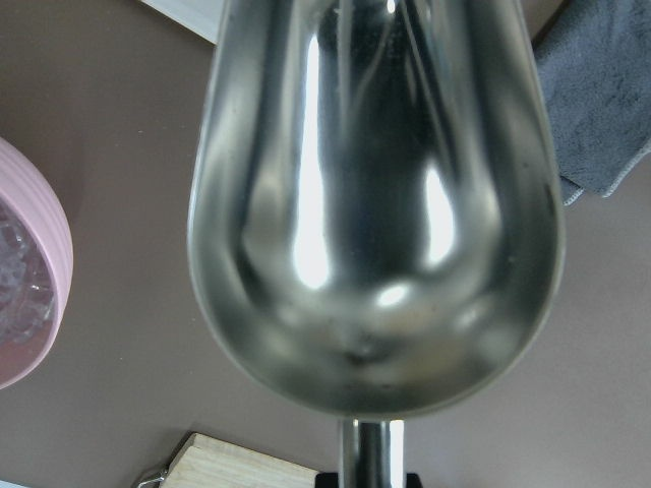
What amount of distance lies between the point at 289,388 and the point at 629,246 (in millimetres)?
383

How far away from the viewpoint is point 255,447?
49.8 centimetres

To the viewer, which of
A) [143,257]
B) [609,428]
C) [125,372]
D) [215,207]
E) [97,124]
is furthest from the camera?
[609,428]

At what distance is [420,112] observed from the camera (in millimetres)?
136

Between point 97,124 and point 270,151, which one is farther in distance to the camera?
point 97,124

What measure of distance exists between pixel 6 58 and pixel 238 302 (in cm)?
27.9

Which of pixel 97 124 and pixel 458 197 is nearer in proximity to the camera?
pixel 458 197

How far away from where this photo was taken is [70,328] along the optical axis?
1.334ft

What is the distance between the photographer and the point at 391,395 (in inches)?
5.00

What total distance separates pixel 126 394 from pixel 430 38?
0.434 m

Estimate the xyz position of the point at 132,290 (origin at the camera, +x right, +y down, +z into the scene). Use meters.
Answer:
(-0.161, 0.040, 0.390)

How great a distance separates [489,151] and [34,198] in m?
0.249

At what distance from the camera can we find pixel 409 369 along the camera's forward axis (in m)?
0.129

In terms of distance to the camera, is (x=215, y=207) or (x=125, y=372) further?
(x=125, y=372)

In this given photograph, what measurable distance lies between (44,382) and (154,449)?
5.15 inches

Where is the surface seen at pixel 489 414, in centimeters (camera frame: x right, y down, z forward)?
(17.2, 18.2, 49.6)

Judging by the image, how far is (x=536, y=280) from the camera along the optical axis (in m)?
0.160

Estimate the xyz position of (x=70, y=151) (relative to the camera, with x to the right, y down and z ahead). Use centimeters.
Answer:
(-18.0, -6.4, 33.0)

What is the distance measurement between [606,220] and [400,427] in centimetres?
34.2

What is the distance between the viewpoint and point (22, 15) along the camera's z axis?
286mm

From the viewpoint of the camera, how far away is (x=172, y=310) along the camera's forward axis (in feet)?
1.324

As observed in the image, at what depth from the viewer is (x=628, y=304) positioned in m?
0.434

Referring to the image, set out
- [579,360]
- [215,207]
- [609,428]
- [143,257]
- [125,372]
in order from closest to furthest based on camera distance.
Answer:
[215,207] → [143,257] → [125,372] → [579,360] → [609,428]
